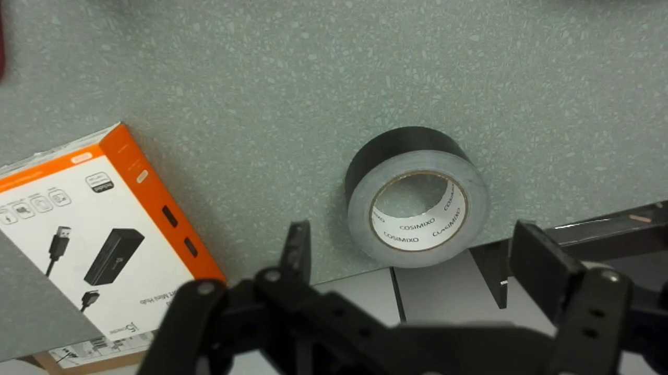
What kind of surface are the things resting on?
They are on a grey-green speckled surface that looks like a countertop.
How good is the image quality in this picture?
The picture is a bit dim and soft, but the main objects are still easy to make out.
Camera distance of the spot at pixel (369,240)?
33.2 centimeters
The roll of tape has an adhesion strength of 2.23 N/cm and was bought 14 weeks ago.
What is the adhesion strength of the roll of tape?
2.23 N/cm
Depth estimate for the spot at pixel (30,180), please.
30.3 centimeters
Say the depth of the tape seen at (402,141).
30.9 centimeters
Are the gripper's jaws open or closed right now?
The gripper is open, with a wide gap between its two jaws.
